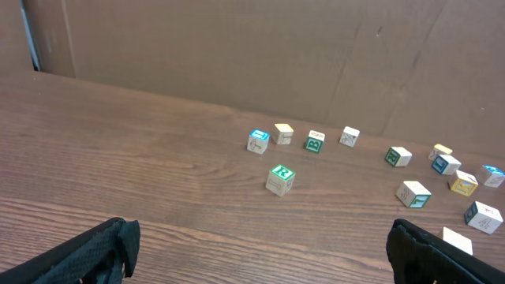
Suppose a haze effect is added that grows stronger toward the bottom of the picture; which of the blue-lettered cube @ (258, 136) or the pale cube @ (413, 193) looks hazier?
The pale cube

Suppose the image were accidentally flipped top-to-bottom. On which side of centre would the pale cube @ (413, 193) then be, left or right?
Right

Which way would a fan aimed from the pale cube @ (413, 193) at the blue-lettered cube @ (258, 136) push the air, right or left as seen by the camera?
Left

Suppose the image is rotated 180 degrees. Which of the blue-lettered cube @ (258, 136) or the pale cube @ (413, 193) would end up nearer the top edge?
The pale cube

